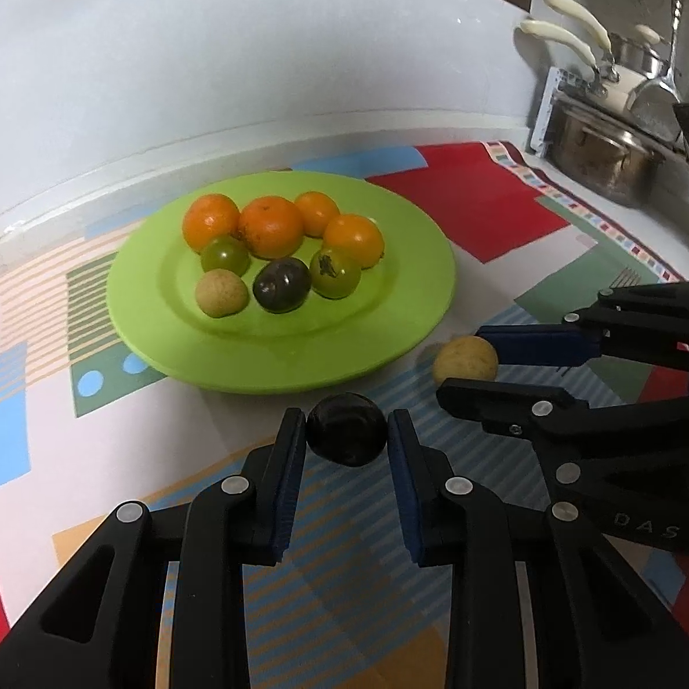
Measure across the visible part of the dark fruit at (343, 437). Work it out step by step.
Physical size ~ 2.6 cm
Edge pixels: (333, 462), (361, 395)
Size in the image = sqrt((361 - 333)**2 + (462 - 395)**2) = 73 px
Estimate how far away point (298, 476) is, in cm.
10.1
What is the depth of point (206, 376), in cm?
14.4
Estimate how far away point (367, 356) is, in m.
0.159
